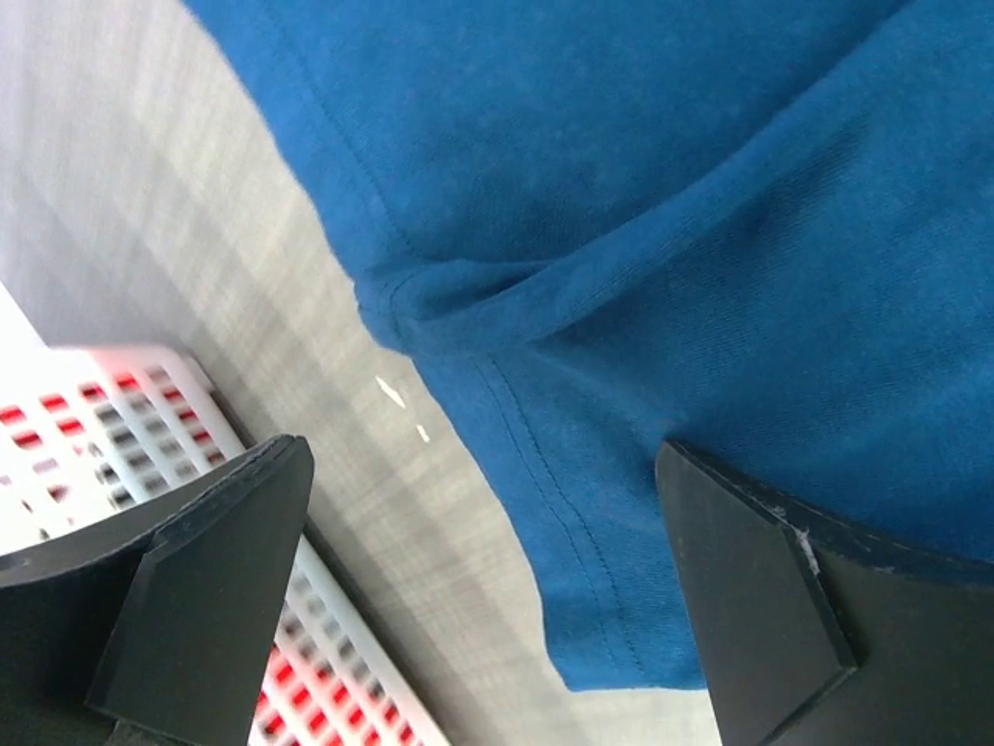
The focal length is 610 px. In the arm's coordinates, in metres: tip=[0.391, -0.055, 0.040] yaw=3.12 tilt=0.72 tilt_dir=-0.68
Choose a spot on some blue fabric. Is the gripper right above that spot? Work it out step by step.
Blue fabric: at (632, 224)
Spot straight below the gripper: (526, 418)
Offset right in the image ≈ 0.027 m
Offset up in the image ≈ 0.057 m
Image right, in the arm's axes = (cos(yaw), sin(yaw)) = (cos(3.12), sin(3.12)) = (-1.000, 0.022)
Image up, in the arm's axes = (-sin(yaw), cos(yaw)) = (-0.022, -1.000)
Move = offset right * image right + offset up * image up = 0.027 * (-1.000, 0.022) + 0.057 * (-0.022, -1.000) = (-0.028, -0.056) m
New position = tip + move = (0.391, -0.055) + (-0.028, -0.056) = (0.363, -0.111) m
Distance to move = sqrt((-0.028)^2 + (-0.056)^2) = 0.063 m
Lined up (within 0.02 m)? 0.063 >= 0.02, so no
